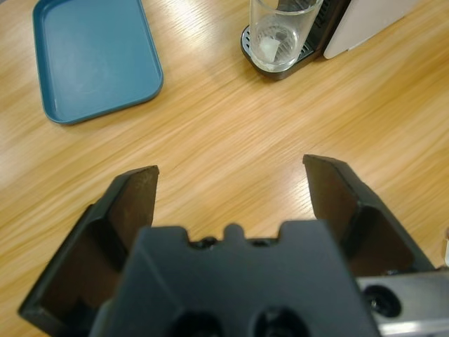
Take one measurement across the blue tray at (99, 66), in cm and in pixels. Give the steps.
True size ≈ 17.6 cm
Edge pixels: (37, 64), (154, 47)
Size in pixels = √((154 - 37)² + (64 - 47)²) = 118 px
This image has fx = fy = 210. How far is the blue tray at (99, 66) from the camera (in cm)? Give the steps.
Depth = focal length × true size / size in pixels = 210 × 17.6 / 118 = 31.3 cm
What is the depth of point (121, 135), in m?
0.283
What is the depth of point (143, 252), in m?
0.053
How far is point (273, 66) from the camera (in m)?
0.260
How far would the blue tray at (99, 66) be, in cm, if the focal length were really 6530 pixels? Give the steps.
Depth = focal length × true size / size in pixels = 6530 × 17.6 / 118 = 974.0 cm
